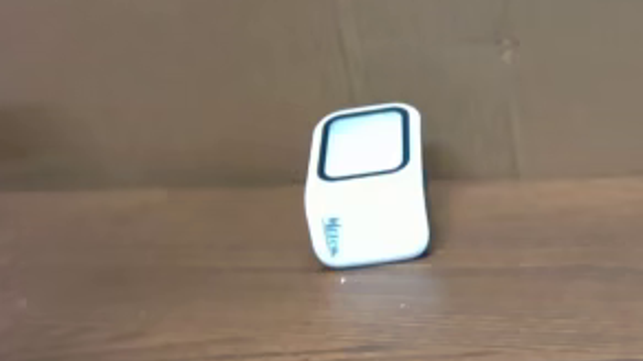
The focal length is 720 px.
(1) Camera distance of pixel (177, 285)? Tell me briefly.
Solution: Around 58.9 cm.
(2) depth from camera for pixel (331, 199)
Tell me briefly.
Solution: 53.3 cm.
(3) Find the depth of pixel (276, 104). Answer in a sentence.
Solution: I'd say 72.3 cm.
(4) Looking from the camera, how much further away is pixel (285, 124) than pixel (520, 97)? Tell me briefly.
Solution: Something like 12.5 cm.
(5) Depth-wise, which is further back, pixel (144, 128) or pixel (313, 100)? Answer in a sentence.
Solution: It's pixel (144, 128).
